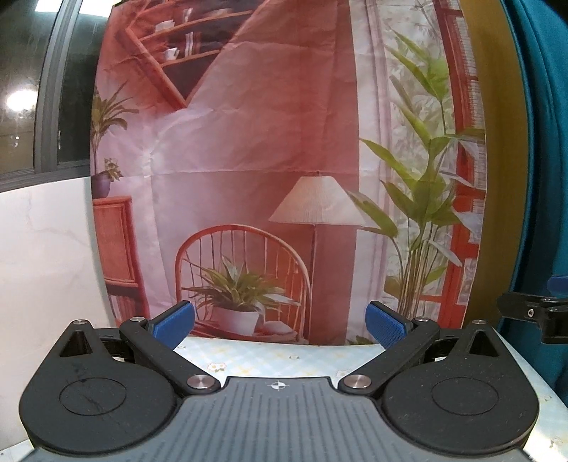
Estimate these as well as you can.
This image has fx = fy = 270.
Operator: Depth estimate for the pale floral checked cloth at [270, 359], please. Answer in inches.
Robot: 23.1 inches
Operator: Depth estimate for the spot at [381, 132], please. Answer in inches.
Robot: 21.9 inches
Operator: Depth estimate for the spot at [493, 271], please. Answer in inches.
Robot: 22.6 inches
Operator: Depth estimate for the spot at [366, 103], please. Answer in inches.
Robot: 21.4 inches
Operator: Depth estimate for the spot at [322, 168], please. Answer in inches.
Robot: 23.5 inches
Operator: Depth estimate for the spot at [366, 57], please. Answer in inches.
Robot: 20.0 inches
